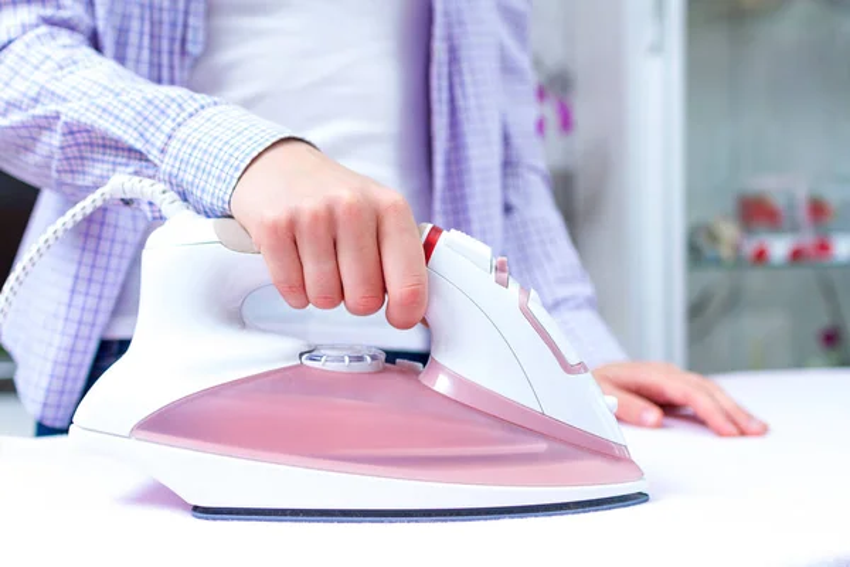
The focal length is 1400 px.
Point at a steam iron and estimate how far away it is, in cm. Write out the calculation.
Position in the image: (354, 397)
Edges: (112, 367), (618, 431)
Size in the image = sqrt((618 - 112)^2 + (431 - 367)^2) = 510 px
Physical size ≈ 25.6 cm
Depth = focal length * physical size / size in the image = 1400 * 25.6 / 510 = 70.3 cm
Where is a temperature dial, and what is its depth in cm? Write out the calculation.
Position in the image: (344, 359)
Edges: (302, 356), (386, 359)
Size in the image = sqrt((386 - 302)^2 + (359 - 356)^2) = 84 px
Physical size ≈ 4.4 cm
Depth = focal length * physical size / size in the image = 1400 * 4.4 / 84 = 73.3 cm
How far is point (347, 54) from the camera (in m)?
0.976
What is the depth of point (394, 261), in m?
0.682
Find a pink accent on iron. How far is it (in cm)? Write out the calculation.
Position in the image: (378, 430)
Edges: (136, 425), (638, 468)
Size in the image = sqrt((638 - 136)^2 + (468 - 425)^2) = 504 px
Physical size ≈ 25.0 cm
Depth = focal length * physical size / size in the image = 1400 * 25.0 / 504 = 69.4 cm
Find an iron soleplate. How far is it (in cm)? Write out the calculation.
Position in the image: (421, 513)
Edges: (200, 518), (646, 501)
Size in the image = sqrt((646 - 200)^2 + (518 - 501)^2) = 446 px
Physical size ≈ 21.9 cm
Depth = focal length * physical size / size in the image = 1400 * 21.9 / 446 = 68.7 cm
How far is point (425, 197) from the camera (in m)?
1.038
